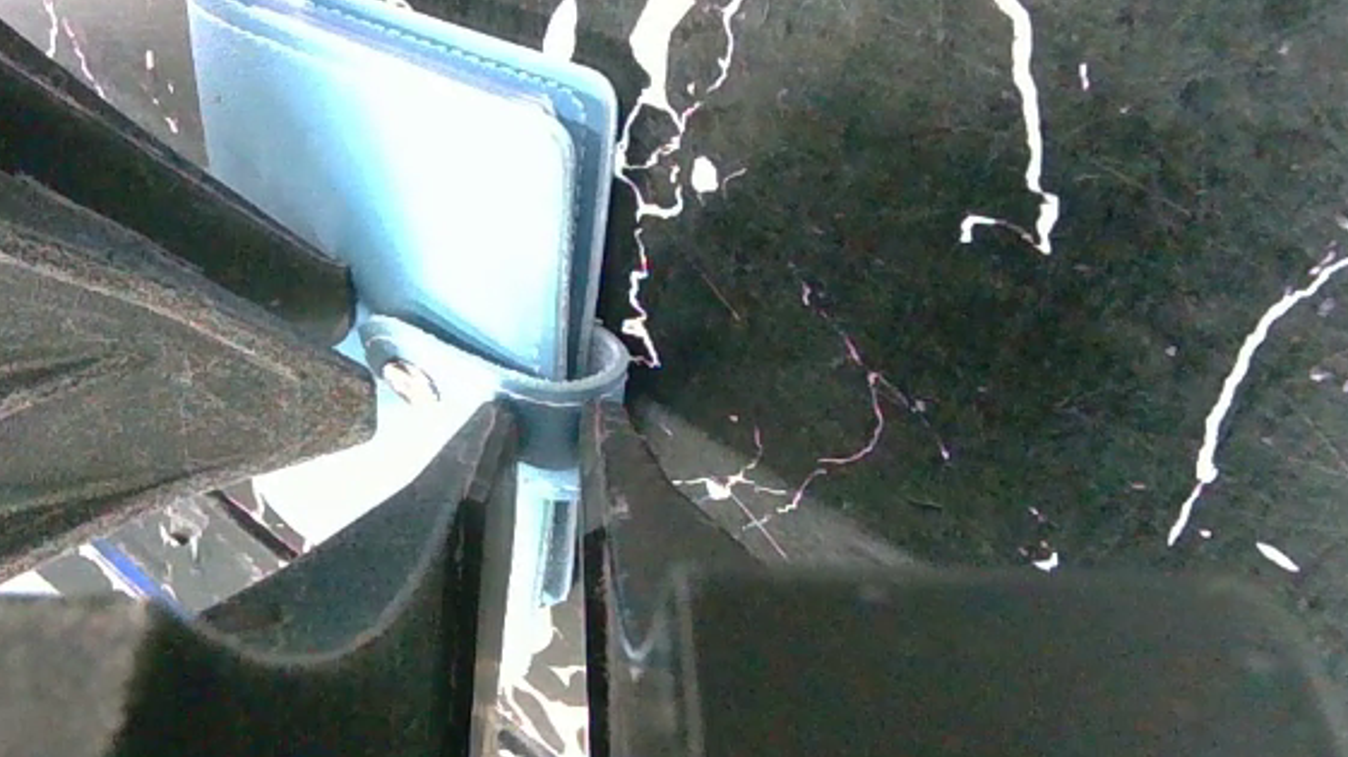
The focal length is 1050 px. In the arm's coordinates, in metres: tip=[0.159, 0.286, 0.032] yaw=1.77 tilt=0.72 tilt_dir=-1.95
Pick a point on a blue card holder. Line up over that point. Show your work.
Blue card holder: at (414, 138)
Going straight down, the gripper lands at: (542, 422)
Offset right in the picture ≈ -0.020 m
Offset up in the picture ≈ 0.039 m
Picture right, in the arm's axes = (cos(yaw), sin(yaw)) = (cos(1.77), sin(1.77)) = (-0.198, 0.980)
Picture up, in the arm's axes = (-sin(yaw), cos(yaw)) = (-0.980, -0.198)
Move = offset right × picture right + offset up × picture up = -0.020 × (-0.198, 0.980) + 0.039 × (-0.980, -0.198) = (-0.034, -0.027) m
Target = tip + move = (0.159, 0.286) + (-0.034, -0.027) = (0.125, 0.259) m
Distance to move = √((-0.034)² + (-0.027)²) = 0.043 m
Lined up before the move (within 0.02 m)? 0.043 ≥ 0.02, so no
